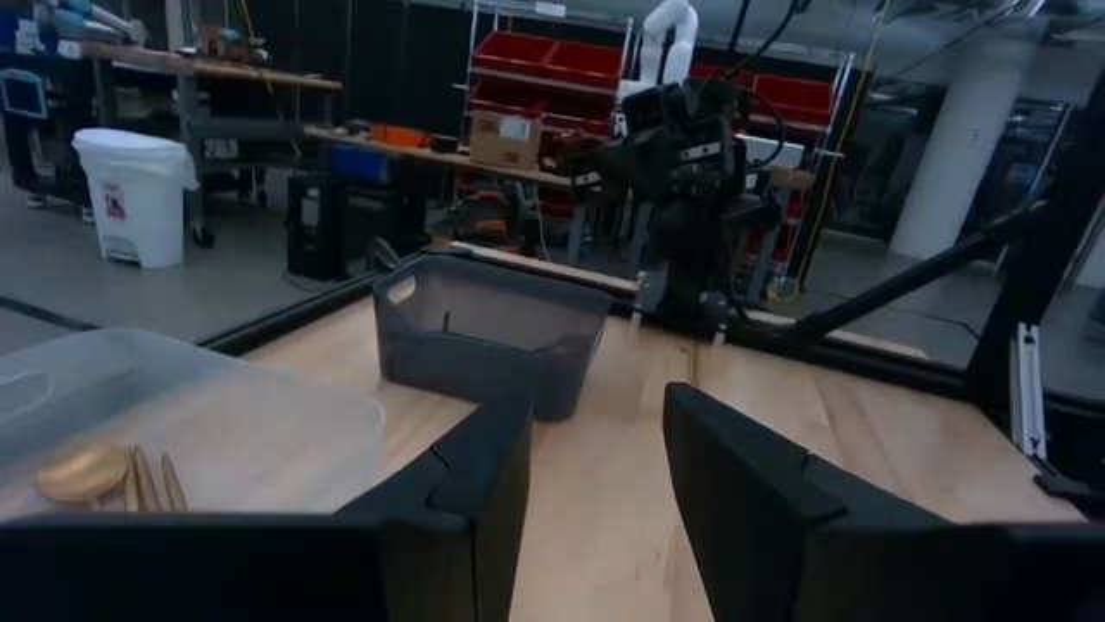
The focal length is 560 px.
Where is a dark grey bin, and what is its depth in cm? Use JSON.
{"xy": [473, 353], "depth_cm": 44.7}
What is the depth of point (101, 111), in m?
2.953
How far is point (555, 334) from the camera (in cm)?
56.8
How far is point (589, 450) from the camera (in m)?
0.435
